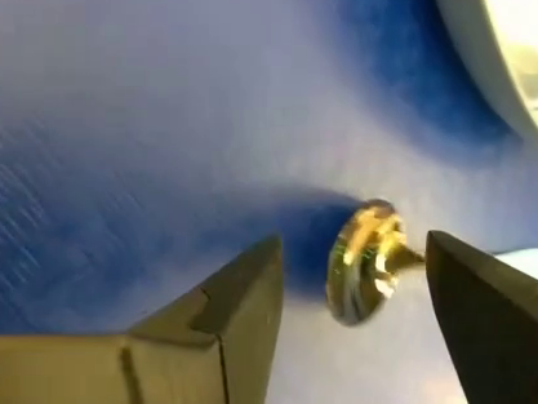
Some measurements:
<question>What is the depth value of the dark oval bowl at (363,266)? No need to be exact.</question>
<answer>13 cm</answer>
